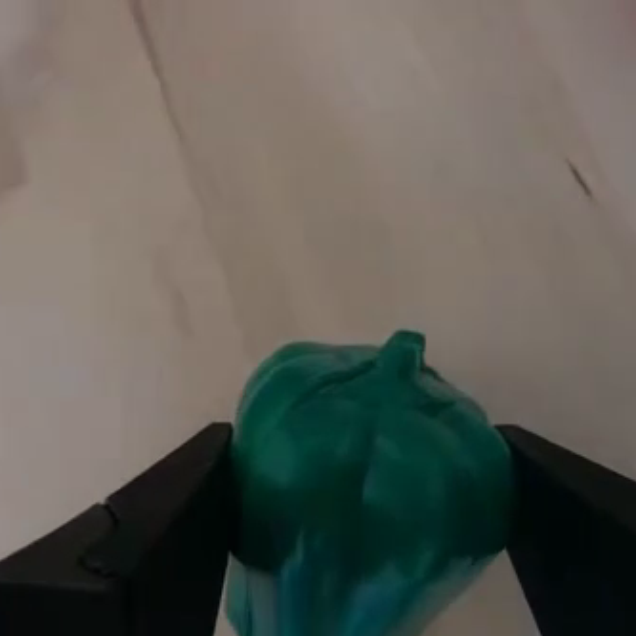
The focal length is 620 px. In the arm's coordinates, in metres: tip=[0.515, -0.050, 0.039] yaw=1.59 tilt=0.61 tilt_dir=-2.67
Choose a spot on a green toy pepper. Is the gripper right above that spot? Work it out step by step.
Green toy pepper: at (373, 507)
Going straight down, the gripper lands at: (365, 457)
Offset right in the picture ~ 0.006 m
Offset up in the picture ~ -0.007 m
Picture right, in the arm's axes = (cos(yaw), sin(yaw)) = (cos(1.59), sin(1.59)) = (-0.019, 1.000)
Picture up, in the arm's axes = (-sin(yaw), cos(yaw)) = (-1.000, -0.019)
Move = offset right * picture right + offset up * picture up = 0.006 * (-0.019, 1.000) + (-0.007) * (-1.000, -0.019) = (0.007, 0.006) m
Target = tip + move = (0.515, -0.050) + (0.007, 0.006) = (0.522, -0.044) m
Distance to move = sqrt(0.007**2 + 0.006**2) = 0.009 m
Lined up (within 0.02 m)? 0.009 < 0.02, so yes
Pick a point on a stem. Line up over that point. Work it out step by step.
Stem: at (403, 352)
Going straight down, the gripper lands at: (365, 457)
Offset right in the picture ~ 0.009 m
Offset up in the picture ~ 0.016 m
Picture right, in the arm's axes = (cos(yaw), sin(yaw)) = (cos(1.59), sin(1.59)) = (-0.019, 1.000)
Picture up, in the arm's axes = (-sin(yaw), cos(yaw)) = (-1.000, -0.019)
Move = offset right * picture right + offset up * picture up = 0.009 * (-0.019, 1.000) + 0.016 * (-1.000, -0.019) = (-0.016, 0.009) m
Target = tip + move = (0.515, -0.050) + (-0.016, 0.009) = (0.499, -0.041) m
Distance to move = sqrt((-0.016)**2 + 0.009**2) = 0.018 m
Lined up before moving (within 0.02 m)? 0.018 < 0.02, so yes
